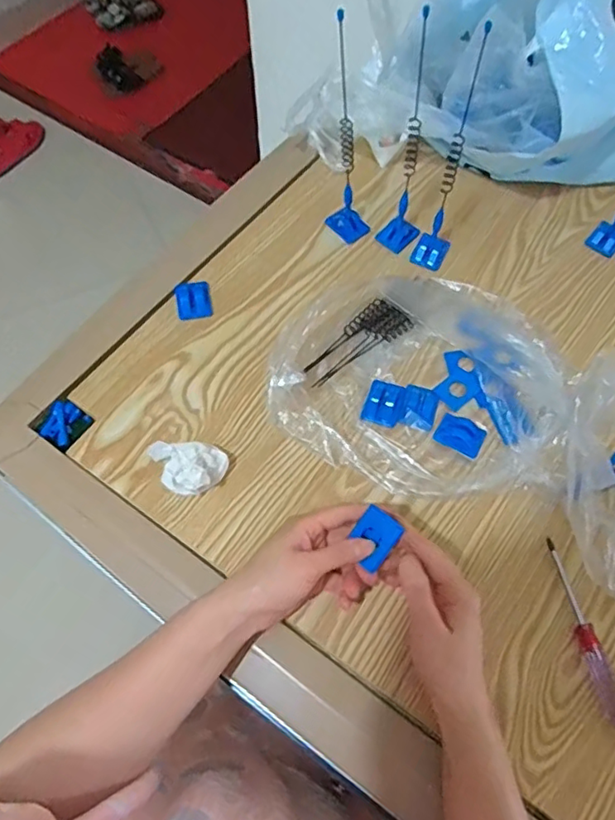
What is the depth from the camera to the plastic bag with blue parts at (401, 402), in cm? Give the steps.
Opposite edges: (267, 388), (568, 388)
Actual span parallel to the image plane ≈ 28.9 cm
Span in the image = 568 - 267 = 301 px
Focal length ≈ 560 px
Distance = focal length × actual span / span in the image = 560 × 28.9 / 301 = 53.8 cm
